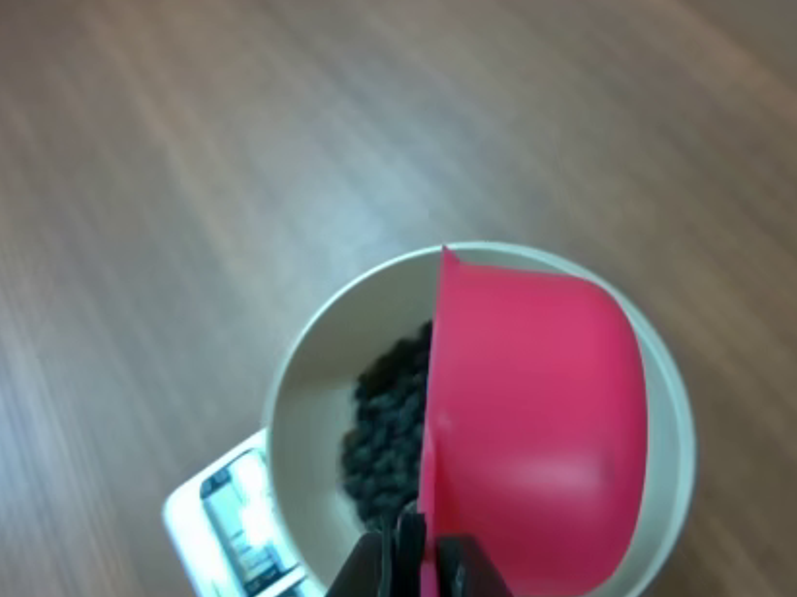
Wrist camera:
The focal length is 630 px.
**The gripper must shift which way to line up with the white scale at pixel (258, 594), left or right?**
left

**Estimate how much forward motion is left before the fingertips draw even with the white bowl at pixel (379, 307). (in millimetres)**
about 202mm

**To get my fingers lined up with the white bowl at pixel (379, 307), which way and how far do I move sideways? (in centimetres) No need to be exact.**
2cm left

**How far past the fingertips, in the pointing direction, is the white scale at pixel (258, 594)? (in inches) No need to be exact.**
about 6in

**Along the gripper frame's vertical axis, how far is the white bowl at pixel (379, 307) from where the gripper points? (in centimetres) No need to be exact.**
4cm down

